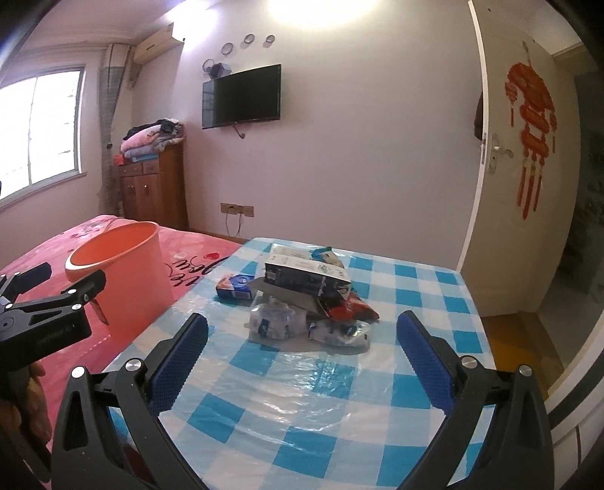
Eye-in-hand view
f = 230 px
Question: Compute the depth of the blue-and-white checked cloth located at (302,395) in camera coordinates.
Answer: Approximately 24.8 centimetres.

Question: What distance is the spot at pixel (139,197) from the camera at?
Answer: I'd say 186.0 centimetres.

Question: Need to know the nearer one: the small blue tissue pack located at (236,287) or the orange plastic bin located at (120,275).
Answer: The orange plastic bin is closer.

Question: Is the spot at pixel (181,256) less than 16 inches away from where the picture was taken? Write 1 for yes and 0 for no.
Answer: 0

